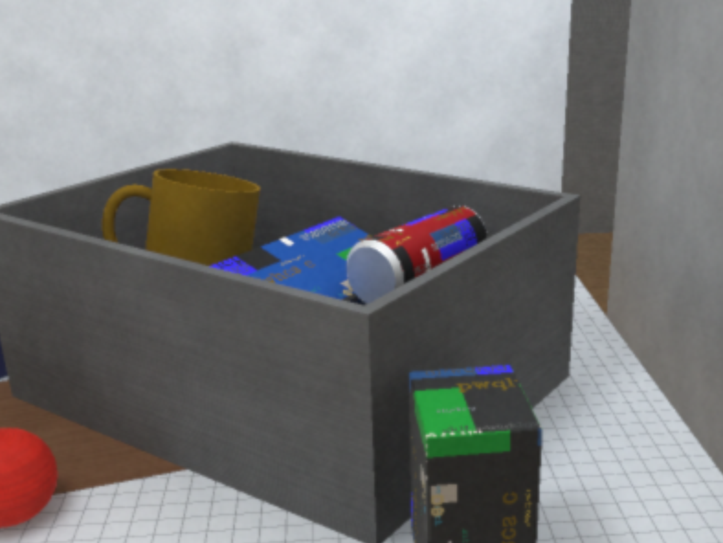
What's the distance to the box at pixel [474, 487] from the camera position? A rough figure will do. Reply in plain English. Approximately 20 inches.
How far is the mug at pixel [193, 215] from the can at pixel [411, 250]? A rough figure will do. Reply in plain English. roughly 7 inches
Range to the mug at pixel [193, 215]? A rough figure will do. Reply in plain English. Around 30 inches.
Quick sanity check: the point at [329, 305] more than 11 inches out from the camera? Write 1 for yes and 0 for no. 1
